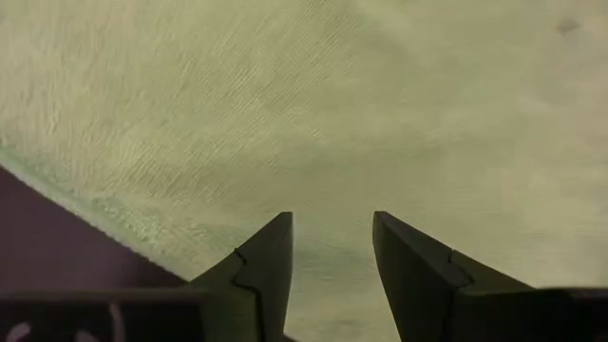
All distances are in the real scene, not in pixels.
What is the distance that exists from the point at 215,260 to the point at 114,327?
94mm

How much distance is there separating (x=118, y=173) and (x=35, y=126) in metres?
0.035

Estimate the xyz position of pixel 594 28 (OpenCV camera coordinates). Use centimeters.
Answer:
(17.0, -8.6, 18.0)

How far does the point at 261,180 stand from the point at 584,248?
6.97 inches

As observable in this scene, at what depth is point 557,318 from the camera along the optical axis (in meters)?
0.037

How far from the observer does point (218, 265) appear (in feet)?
0.221

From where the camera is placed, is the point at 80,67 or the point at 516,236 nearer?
the point at 80,67

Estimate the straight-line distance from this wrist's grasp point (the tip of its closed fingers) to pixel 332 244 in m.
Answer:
0.031

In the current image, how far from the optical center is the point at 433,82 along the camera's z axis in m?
0.155

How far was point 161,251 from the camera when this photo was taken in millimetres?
123

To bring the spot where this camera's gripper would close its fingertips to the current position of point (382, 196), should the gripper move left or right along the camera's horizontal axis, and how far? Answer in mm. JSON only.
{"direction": "right", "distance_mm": 26}

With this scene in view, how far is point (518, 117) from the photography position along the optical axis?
0.163 metres

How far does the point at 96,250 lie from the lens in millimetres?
119

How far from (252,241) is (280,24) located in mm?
105

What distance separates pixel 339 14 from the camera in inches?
5.75

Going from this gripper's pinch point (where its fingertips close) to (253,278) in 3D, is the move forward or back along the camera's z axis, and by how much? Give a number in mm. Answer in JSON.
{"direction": "back", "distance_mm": 48}

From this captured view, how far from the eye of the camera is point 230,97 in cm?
13.4

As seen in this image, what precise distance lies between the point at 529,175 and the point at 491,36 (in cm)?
7.8

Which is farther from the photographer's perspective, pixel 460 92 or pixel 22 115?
pixel 460 92

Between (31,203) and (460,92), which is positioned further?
(460,92)

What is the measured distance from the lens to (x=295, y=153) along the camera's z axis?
138 mm

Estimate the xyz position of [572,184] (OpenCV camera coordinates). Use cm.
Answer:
(14.6, 0.6, 16.6)

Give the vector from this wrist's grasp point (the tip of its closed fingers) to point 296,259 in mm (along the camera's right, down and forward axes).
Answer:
(-14, 19, 24)

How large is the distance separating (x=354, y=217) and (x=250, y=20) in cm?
10.1

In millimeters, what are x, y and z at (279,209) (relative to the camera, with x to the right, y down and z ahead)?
(-12, 16, 134)
